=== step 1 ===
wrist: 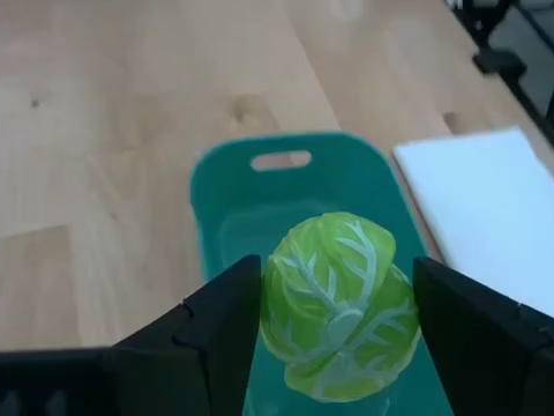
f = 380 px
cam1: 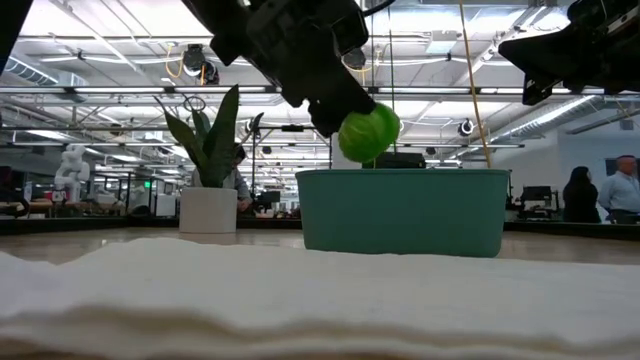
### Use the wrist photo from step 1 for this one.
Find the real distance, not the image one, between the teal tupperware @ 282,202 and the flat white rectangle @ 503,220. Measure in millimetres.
156mm.

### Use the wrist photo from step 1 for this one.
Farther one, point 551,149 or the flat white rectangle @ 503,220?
Point 551,149.

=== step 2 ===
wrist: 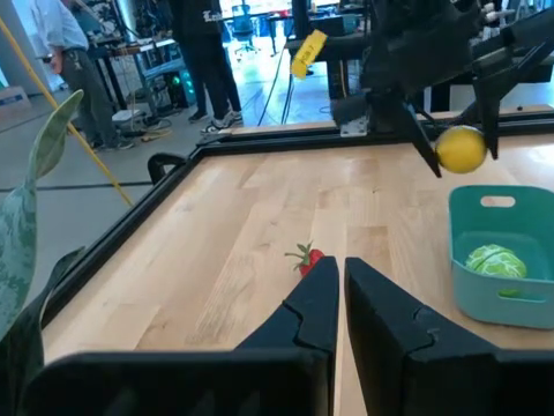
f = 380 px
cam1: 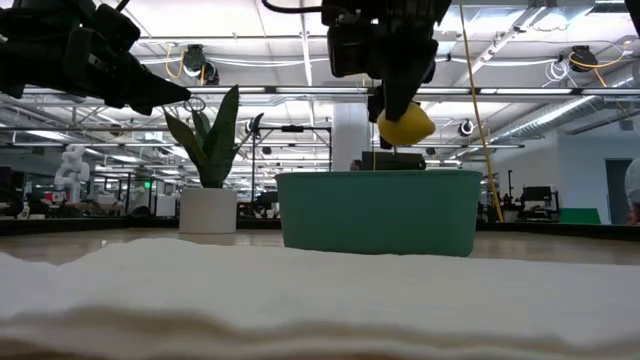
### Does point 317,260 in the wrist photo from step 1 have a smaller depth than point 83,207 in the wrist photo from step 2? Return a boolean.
True

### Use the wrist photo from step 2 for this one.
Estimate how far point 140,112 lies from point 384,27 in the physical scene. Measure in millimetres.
3969mm.

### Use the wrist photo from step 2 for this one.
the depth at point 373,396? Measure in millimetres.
77mm.

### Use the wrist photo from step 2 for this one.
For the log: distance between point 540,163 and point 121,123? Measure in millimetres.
3852mm.

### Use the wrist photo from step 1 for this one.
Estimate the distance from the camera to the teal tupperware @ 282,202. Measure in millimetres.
231mm.

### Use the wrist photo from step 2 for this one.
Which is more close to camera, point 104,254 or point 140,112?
Point 104,254.

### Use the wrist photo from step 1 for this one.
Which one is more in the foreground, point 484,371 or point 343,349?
Point 484,371.

